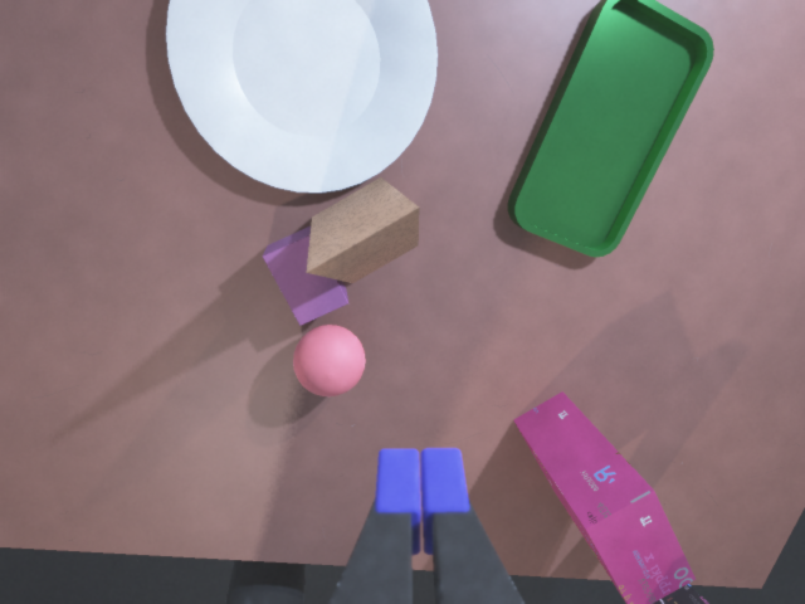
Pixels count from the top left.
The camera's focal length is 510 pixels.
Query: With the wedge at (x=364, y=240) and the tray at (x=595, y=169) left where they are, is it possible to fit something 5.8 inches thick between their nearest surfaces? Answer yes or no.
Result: no
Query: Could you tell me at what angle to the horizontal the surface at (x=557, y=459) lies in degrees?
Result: 90
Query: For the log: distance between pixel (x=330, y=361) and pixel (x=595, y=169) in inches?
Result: 10.3
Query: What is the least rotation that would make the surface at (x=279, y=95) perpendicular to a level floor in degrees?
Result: 90
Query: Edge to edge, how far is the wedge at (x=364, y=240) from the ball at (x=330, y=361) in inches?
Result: 1.4
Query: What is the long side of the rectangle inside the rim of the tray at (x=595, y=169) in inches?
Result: 6.8
